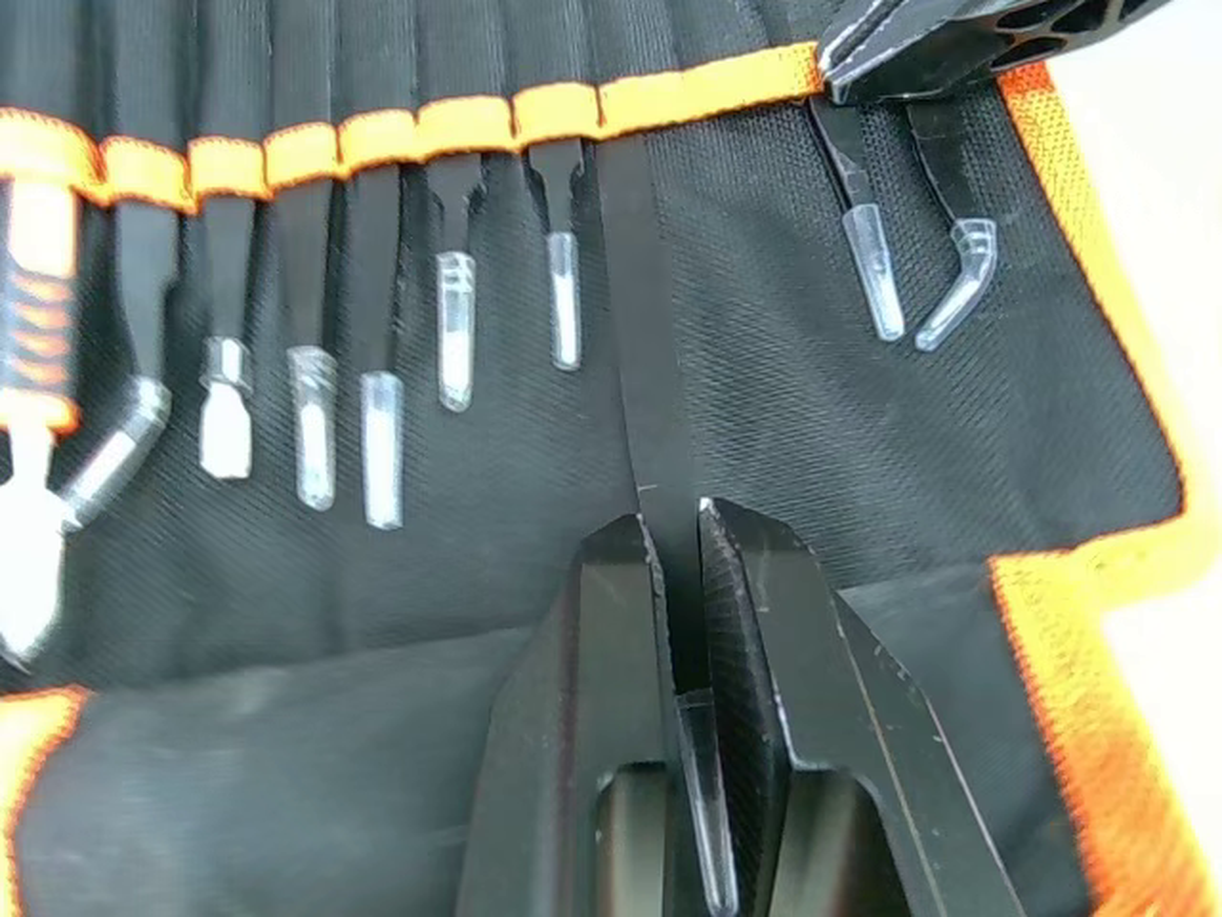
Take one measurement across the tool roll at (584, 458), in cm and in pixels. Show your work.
Physical size ≈ 15.9 cm
Endpoints: (54, 458), (1184, 458)
Size in the image = 1184 − 54 = 1130 px
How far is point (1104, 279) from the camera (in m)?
0.117
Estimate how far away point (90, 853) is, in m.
0.084
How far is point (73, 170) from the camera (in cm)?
11.8
